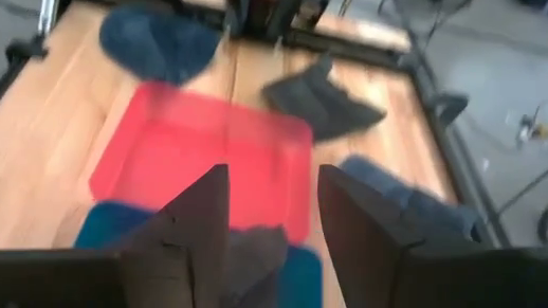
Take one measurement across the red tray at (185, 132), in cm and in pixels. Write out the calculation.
Real size ≈ 26.2 cm
Edges: (113, 138), (309, 181)
Size in the image = √((309 − 113)² + (181 − 138)²) = 201 px
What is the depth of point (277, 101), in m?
0.601
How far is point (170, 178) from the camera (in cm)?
48.2
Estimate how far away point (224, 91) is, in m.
0.612
